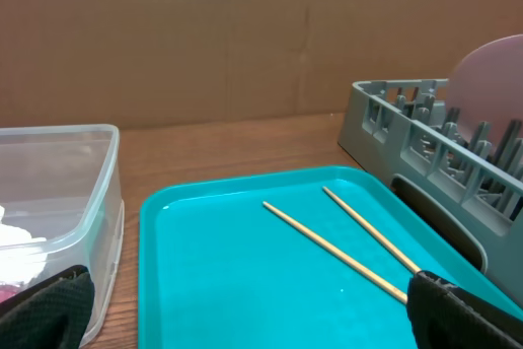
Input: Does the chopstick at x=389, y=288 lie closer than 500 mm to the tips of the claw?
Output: Yes
